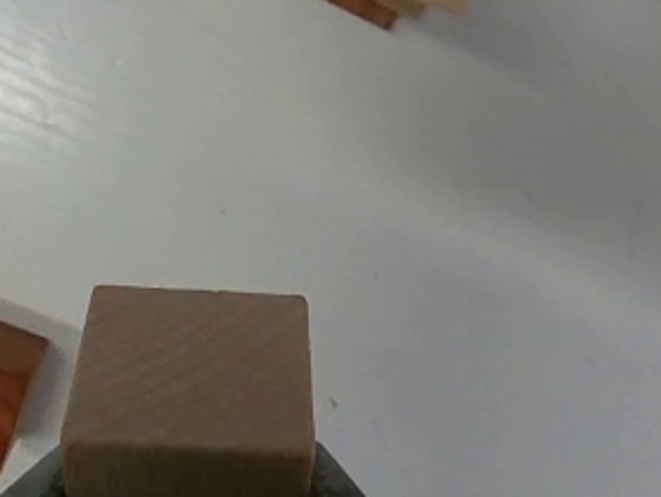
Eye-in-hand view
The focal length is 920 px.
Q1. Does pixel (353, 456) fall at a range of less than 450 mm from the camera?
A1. Yes

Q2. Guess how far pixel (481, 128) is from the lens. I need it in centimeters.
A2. 27.3 cm

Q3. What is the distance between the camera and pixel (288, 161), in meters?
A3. 0.273 m

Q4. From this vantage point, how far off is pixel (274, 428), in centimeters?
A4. 10.8 cm

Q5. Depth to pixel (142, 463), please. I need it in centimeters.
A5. 10.6 cm

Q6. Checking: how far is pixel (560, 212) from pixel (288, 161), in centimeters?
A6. 8.2 cm

